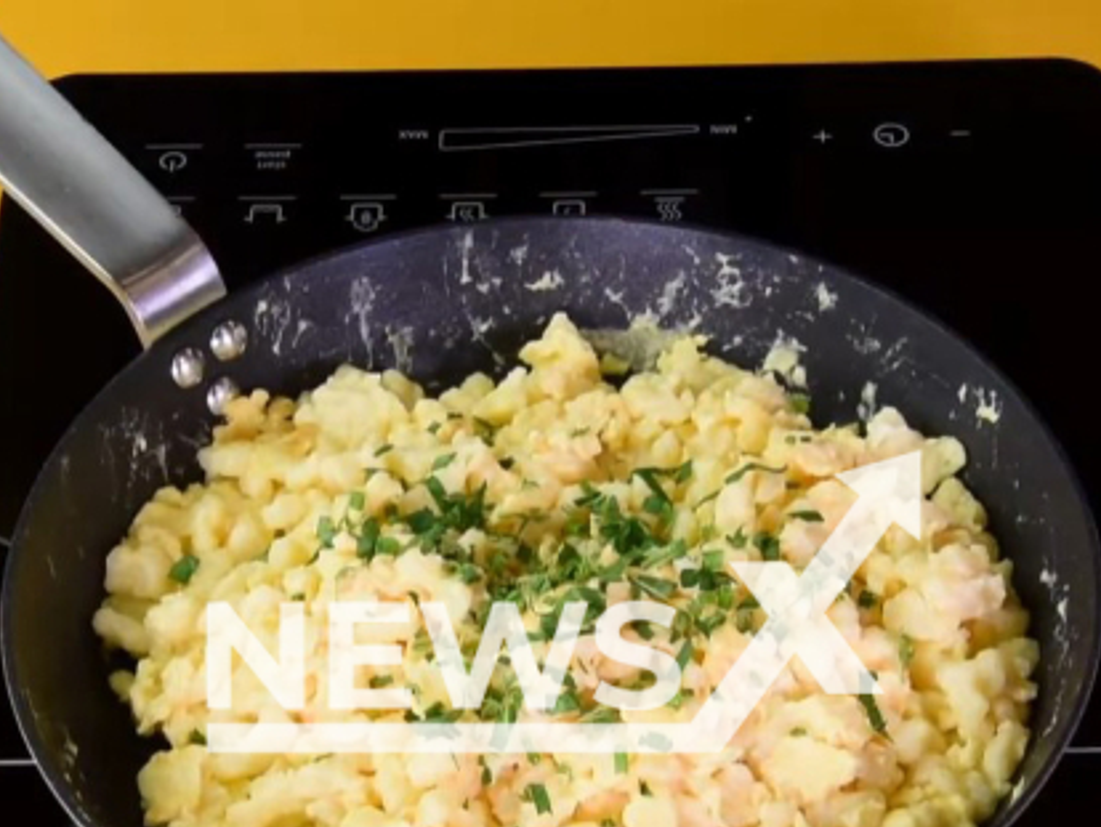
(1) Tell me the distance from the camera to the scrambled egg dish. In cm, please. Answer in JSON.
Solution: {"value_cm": 71}
